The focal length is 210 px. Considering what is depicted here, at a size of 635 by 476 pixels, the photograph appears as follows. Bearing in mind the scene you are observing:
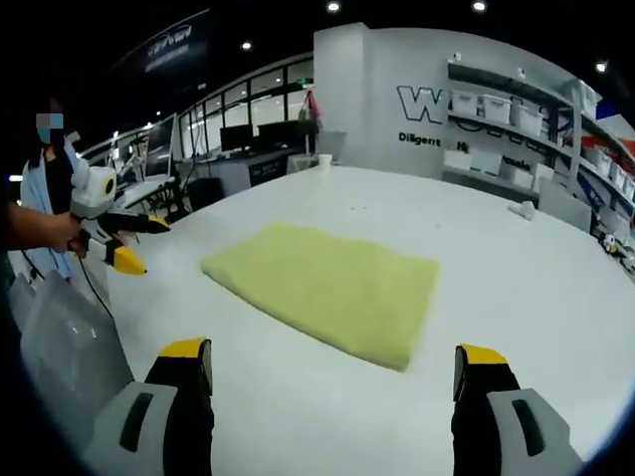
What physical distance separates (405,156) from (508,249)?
7.690 ft

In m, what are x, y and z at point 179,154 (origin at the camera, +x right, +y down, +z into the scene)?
(-3.894, -2.388, 4.711)

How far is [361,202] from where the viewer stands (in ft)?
2.005

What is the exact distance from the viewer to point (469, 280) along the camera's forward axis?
0.281 metres

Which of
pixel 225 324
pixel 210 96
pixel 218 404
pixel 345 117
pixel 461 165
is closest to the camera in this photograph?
pixel 218 404

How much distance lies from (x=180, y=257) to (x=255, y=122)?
4339 mm

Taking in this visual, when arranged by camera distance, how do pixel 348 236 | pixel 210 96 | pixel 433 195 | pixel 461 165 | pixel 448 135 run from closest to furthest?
pixel 348 236, pixel 433 195, pixel 461 165, pixel 448 135, pixel 210 96

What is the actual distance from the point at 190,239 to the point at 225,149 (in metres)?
2.540

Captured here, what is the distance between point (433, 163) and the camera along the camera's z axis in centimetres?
218.2

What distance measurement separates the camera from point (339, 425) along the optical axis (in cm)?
13.1

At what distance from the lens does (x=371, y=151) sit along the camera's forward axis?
8.241 feet

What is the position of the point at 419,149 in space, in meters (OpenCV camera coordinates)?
(1.220, -1.101, 2.213)

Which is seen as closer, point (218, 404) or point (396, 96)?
point (218, 404)

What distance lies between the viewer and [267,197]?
2.302ft

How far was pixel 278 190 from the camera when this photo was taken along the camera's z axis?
771mm

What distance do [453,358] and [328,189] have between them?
66.0 centimetres

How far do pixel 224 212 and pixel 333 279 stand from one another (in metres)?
0.456

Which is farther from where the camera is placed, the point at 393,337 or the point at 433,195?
the point at 433,195

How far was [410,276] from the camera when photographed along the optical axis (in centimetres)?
30.0

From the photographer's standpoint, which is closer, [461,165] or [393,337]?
[393,337]

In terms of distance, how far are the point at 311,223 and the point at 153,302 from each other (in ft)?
1.233

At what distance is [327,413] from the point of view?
143mm

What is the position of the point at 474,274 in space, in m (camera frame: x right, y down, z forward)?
(0.272, 0.061, 0.291)
